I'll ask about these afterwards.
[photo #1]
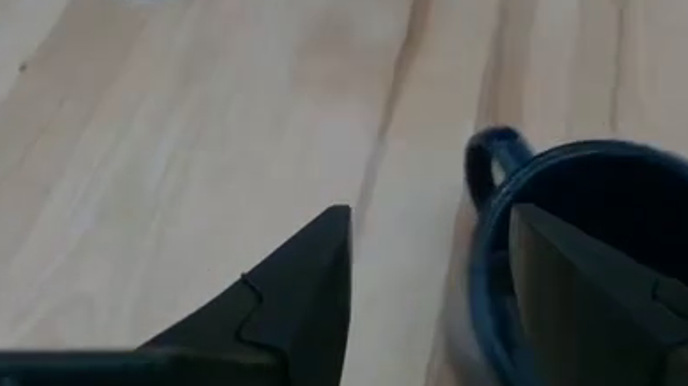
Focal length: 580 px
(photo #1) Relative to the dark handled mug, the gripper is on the left.
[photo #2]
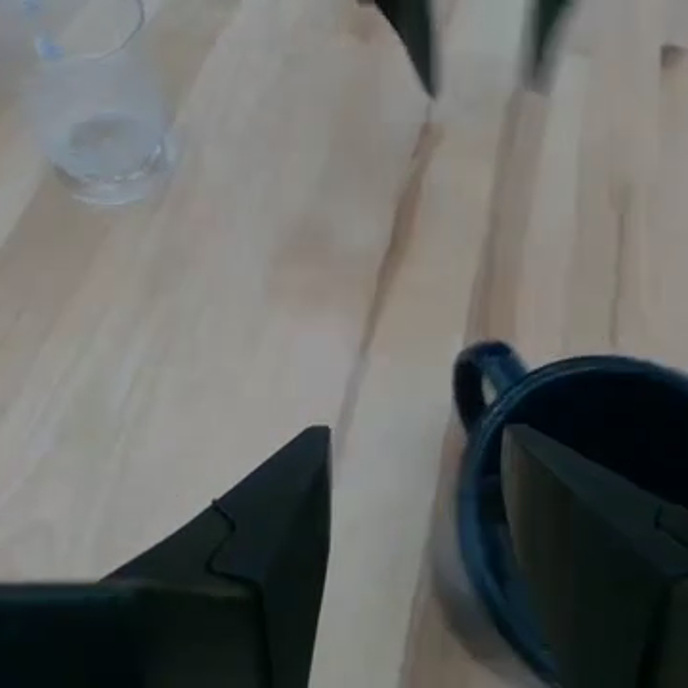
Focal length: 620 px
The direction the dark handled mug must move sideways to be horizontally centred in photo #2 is left.
